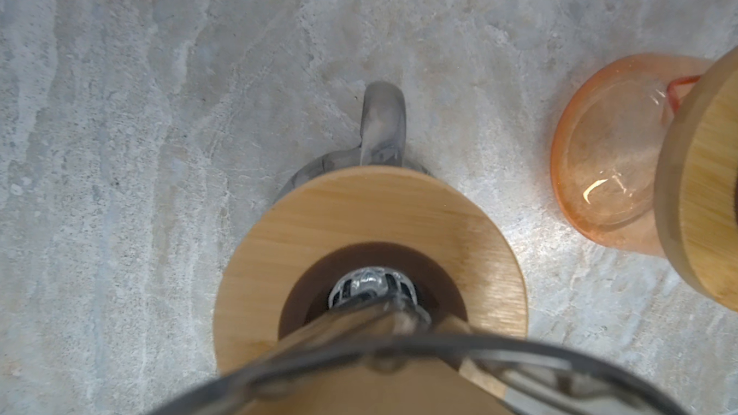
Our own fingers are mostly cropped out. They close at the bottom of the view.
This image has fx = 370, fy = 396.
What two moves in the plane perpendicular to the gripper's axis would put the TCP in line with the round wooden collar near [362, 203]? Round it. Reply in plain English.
The sideways and vertical offset from the gripper's axis to the round wooden collar near [362, 203] is 1 cm to the left and 4 cm up.
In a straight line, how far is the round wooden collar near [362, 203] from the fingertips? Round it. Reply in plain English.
Right now, the round wooden collar near [362, 203] is 5 cm from the gripper tips.
